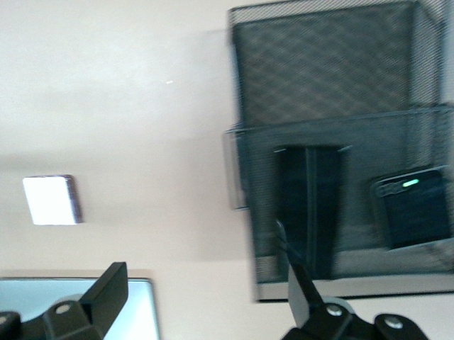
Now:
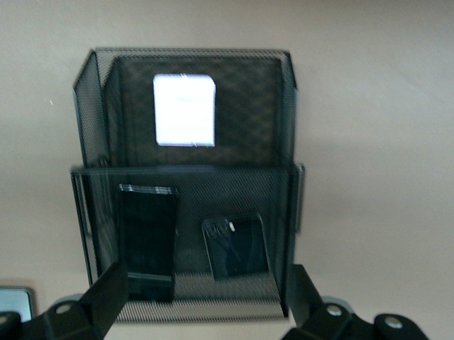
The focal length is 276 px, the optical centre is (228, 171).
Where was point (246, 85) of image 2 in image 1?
[374, 35]
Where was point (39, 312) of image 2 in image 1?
[159, 302]
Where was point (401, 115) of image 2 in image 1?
out of view
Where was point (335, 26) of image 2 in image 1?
out of view
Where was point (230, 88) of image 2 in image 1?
[357, 42]
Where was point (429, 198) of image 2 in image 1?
out of view
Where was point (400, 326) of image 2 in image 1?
on the gripper
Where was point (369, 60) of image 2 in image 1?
out of view
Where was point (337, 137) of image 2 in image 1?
out of view
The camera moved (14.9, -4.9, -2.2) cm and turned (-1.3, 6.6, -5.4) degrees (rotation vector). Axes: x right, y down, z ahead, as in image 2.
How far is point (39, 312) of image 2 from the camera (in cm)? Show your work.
In image 1: (159, 302)
Lens distortion: small
Corrected for the turn = (159, 302) rotated by (1.3, -6.6, 5.4) degrees = (113, 291)
Parallax in x = 113 − 39 = 74 px
Pixels from centre = 113 − 228 = -115 px
Depth = (focal length × move right − pixels from centre × move ahead) / parallax = (276 × 14.9 − (-115) × (-2.2)) / 74 = (4112.4 − 253) / 74 = 3859.4 / 74 = 52.2 cm
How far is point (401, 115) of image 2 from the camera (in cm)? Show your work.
In image 1: out of view, so can't triangulate
Depth by eye ≈ 43.7 cm
